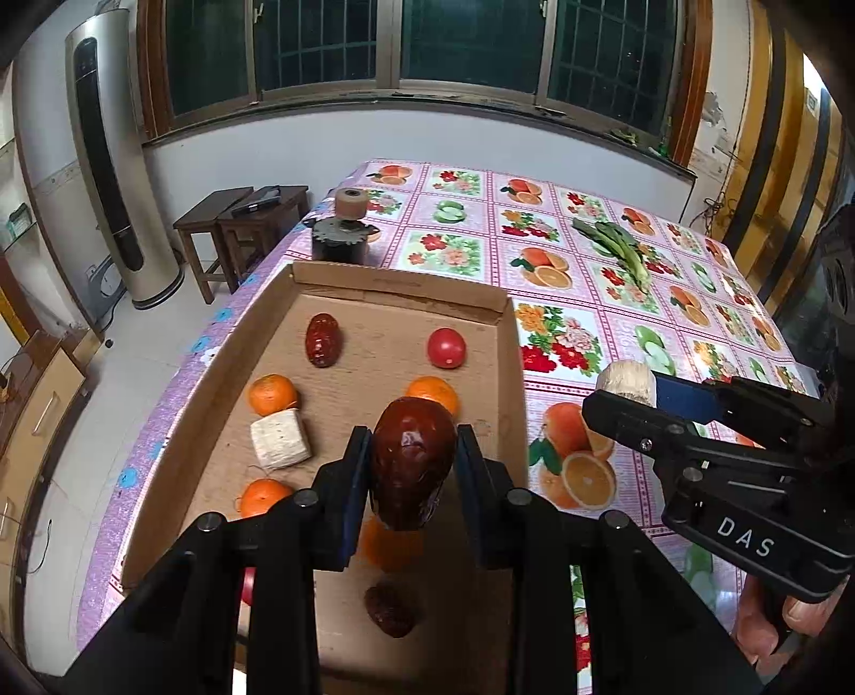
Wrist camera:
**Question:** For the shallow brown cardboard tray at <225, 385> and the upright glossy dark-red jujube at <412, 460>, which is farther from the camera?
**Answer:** The shallow brown cardboard tray.

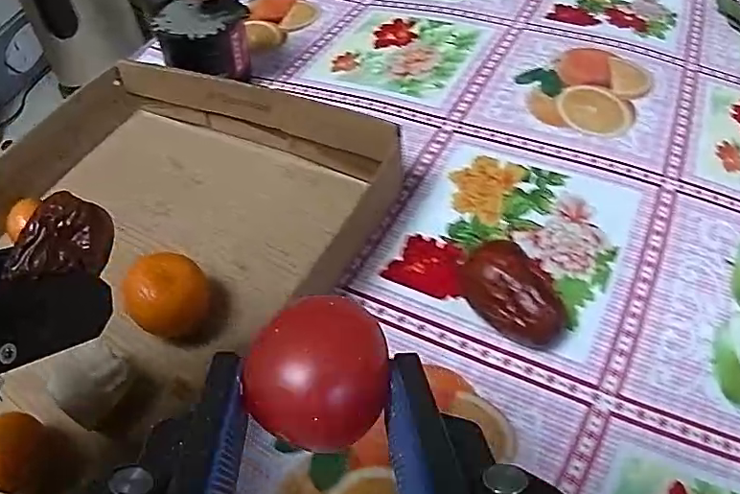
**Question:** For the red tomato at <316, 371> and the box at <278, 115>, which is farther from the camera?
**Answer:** The box.

